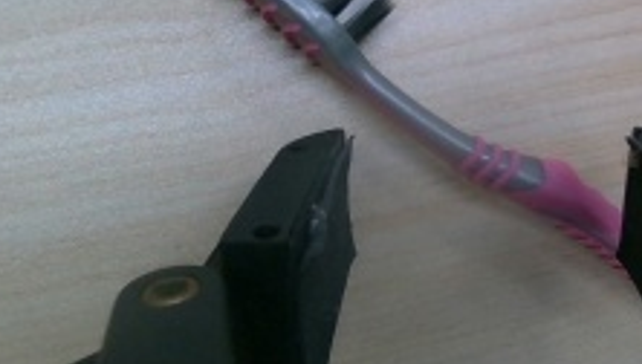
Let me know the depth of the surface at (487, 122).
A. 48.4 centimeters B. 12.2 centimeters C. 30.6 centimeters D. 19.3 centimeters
B
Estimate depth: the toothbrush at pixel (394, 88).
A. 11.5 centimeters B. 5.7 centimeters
A
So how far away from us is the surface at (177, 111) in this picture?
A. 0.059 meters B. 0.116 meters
B
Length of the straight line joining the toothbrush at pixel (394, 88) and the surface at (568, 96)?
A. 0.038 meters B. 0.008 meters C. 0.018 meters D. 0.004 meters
A
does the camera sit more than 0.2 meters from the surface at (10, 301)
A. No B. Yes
A
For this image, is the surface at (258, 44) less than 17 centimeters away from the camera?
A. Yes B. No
A
